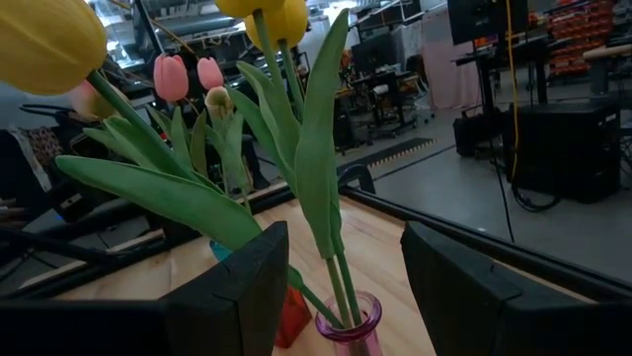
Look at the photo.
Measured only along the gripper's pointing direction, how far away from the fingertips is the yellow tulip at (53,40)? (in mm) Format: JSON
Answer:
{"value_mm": 9}
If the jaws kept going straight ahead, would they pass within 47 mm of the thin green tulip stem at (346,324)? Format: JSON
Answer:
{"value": false}
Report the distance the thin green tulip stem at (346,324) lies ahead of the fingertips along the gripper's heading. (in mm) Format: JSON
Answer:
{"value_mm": 28}
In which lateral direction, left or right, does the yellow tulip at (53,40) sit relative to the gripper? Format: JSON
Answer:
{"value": "left"}
